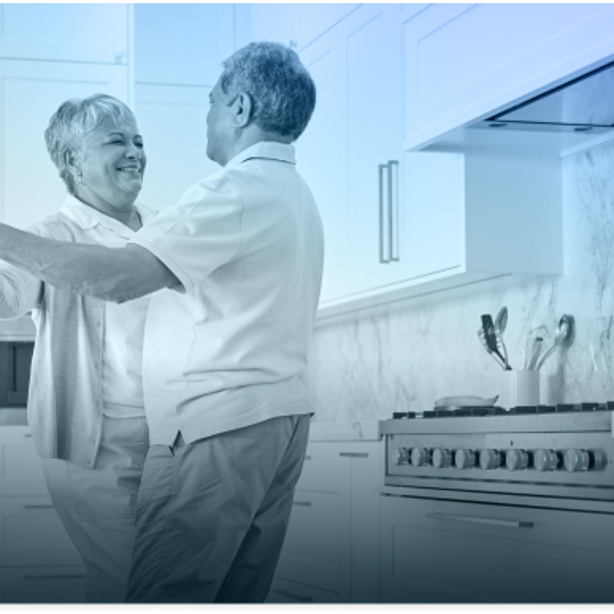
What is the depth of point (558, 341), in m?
2.889
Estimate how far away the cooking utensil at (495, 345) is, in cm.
303.3
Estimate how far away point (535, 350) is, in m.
2.968
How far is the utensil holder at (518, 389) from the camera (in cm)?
288.1
